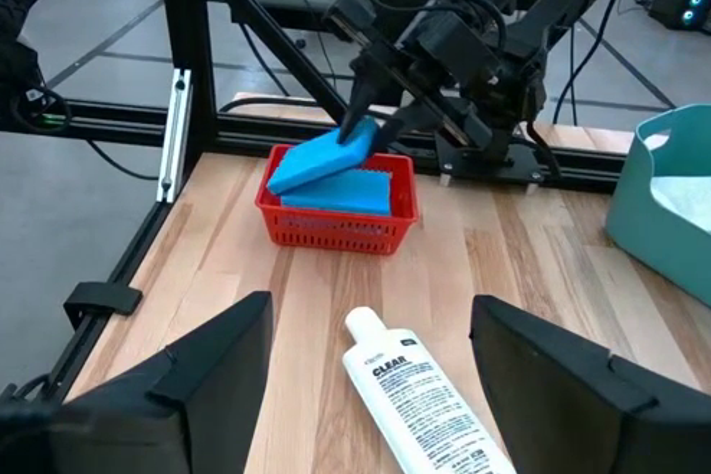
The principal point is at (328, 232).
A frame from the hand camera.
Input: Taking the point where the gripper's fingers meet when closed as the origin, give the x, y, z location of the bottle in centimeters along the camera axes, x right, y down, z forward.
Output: (6.6, 12.2, 18.2)
